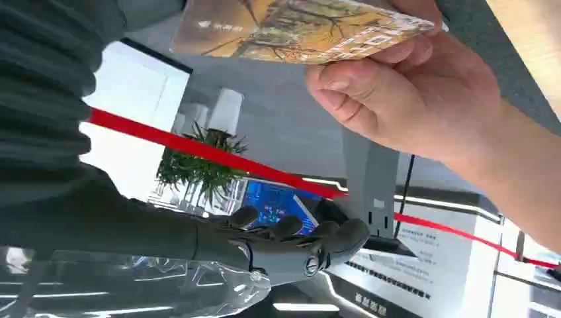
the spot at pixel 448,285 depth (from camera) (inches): 178.1
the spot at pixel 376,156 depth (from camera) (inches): 45.6
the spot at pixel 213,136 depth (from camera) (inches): 109.1
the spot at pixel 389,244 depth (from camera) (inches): 44.3
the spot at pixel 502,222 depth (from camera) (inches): 184.3
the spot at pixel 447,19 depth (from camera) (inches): 49.1
